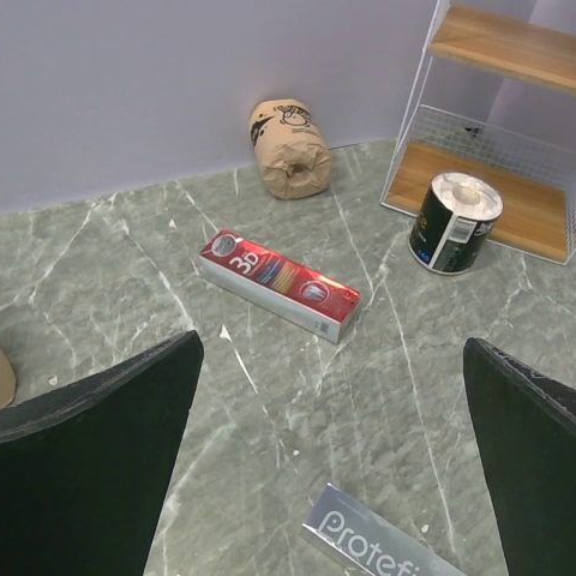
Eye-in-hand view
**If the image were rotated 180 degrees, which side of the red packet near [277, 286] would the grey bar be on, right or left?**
left

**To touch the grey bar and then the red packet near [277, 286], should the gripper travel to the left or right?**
left

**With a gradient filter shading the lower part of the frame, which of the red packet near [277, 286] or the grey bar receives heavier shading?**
the grey bar

